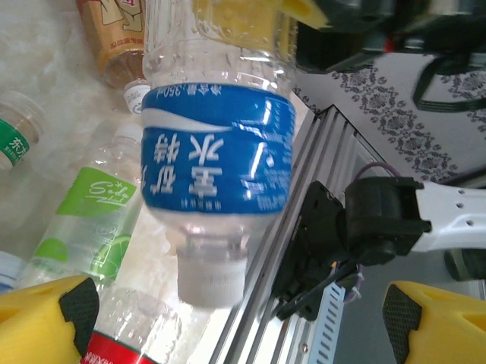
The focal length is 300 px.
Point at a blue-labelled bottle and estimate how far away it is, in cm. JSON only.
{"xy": [220, 167], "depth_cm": 10.1}
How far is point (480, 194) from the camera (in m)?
0.291
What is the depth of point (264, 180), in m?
0.107
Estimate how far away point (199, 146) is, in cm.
10.2
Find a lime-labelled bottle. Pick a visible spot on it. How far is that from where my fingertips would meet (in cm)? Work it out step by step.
Where the fingertips would meet: at (240, 293), depth ≈ 9.4 cm
Lime-labelled bottle: at (95, 220), depth ≈ 21.2 cm
Forward = object depth - fingertip depth = 21.2 - 9.4 = 11.8 cm
Right of the fingertips ≈ -10.2 cm
Down from the fingertips ≈ -0.9 cm
Distance = √(forward² + right² + down²) = √(11.8² + (-10.2)² + (-0.9)²) = 15.6 cm
